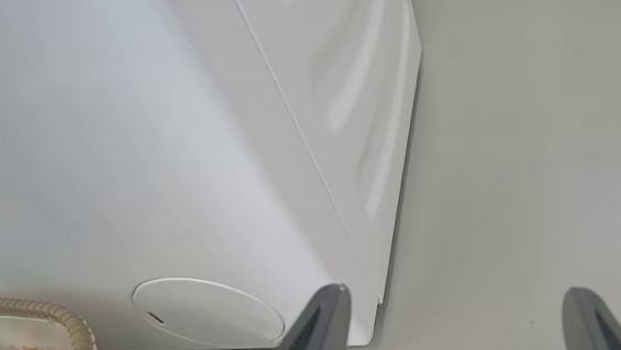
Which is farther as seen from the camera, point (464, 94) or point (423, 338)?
point (464, 94)

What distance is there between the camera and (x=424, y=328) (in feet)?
1.369

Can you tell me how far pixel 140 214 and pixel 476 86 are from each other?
414mm

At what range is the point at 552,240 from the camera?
16.90 inches

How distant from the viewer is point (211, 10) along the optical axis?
253 mm

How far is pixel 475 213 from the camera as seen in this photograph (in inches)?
18.93

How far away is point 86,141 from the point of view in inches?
11.53

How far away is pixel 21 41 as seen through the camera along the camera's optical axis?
0.254m

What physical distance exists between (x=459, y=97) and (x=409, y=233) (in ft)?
0.646

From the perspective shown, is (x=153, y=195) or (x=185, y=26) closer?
(x=185, y=26)

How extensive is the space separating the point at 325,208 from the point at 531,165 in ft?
0.826

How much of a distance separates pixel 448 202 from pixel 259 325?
0.208 m

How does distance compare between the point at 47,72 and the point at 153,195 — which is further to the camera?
the point at 153,195

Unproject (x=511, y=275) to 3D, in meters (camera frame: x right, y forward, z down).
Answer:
(0.163, 0.422, 0.082)

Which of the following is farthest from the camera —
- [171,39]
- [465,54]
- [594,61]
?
[465,54]

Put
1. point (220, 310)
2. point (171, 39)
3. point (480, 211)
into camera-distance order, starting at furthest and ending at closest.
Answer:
point (480, 211), point (220, 310), point (171, 39)

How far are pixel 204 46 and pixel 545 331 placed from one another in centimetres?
30.3

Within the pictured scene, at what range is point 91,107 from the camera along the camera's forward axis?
274 mm

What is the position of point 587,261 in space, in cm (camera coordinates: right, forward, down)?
(22.1, 40.1, 7.0)

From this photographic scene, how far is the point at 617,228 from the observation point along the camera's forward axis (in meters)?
0.413

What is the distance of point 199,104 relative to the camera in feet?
0.841

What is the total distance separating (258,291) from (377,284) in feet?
0.327

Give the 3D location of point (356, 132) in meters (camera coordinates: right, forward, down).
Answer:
(0.035, 0.409, -0.031)
